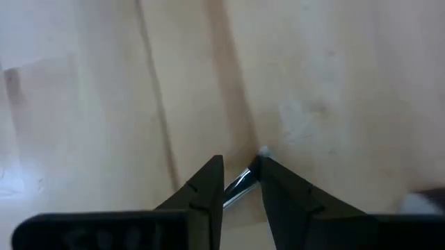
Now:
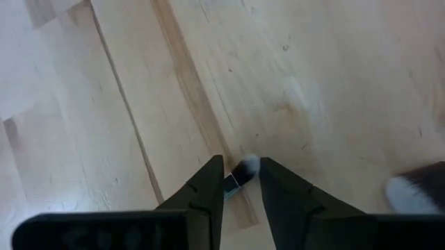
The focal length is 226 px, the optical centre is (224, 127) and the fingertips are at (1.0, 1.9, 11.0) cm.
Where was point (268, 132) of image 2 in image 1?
[300, 131]
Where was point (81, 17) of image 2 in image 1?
out of view
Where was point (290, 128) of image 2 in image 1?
[321, 131]
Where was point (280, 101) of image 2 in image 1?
[316, 103]
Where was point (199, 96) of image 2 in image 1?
[236, 86]
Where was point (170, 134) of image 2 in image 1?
[198, 120]
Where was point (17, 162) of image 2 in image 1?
[15, 121]
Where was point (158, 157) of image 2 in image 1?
[181, 141]
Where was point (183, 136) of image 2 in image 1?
[212, 123]
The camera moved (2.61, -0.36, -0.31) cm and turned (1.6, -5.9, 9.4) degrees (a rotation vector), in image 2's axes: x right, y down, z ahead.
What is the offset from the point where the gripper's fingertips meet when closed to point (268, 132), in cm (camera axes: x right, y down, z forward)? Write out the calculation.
In image 1: (300, 131)
Lens distortion: small
Corrected for the turn = (300, 131) rotated by (-1.6, 5.9, -9.4) degrees = (327, 123)
Disparity in x = 327 − 268 = 59 px
Pixels from centre = 327 − 224 = 103 px
Depth = (focal length × move right − pixels from centre × move ahead) / disparity = (226 × 2.61 − 103 × (-0.31)) / 59 = (589.86 − (-31.93)) / 59 = 621.79 / 59 = 10.5 cm
Right of the camera = (x − centre x) × depth / focal length = (268 − 224) × 10.5 / 226 = 2.0 cm
Down from the camera = (y − centre y) × depth / focal length = (132 − 127) × 10.5 / 226 = 0.2 cm
From the fingertips = (right, down, depth) − fingertips = (2.0, 0.2, 10.5) − (1.0, 1.9, 11.0) = (1.0, -1.7, -0.5) cm
If I closed now, would that point be between the fingertips? maybe
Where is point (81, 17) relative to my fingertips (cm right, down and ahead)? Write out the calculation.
In image 1: out of view, so can't triangulate
Depth ≈ 12.7 cm
Right of the camera = (x − centre x) × depth / focal length = (81 − 224) × 12.7 / 226 = -8.0 cm
Down from the camera = (y − centre y) × depth / focal length = (17 − 127) × 12.7 / 226 = -6.2 cm
From the fingertips = (right, down, depth) − fingertips = (-8.0, -6.2, 12.7) − (1.0, 1.9, 11.0) = (-9.0, -8.1, 1.7) cm
If I closed now, would that point be between the fingertips? no
